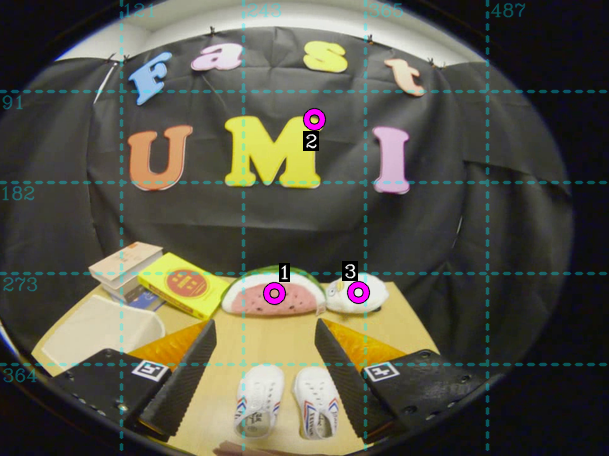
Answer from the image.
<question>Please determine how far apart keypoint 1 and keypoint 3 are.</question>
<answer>approx. 22.2 centimeters</answer>
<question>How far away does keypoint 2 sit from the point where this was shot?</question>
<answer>approx. 66.6 centimeters</answer>
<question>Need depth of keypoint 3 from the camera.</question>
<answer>approx. 50.6 centimeters</answer>
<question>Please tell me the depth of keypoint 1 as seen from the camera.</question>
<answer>approx. 50.7 centimeters</answer>
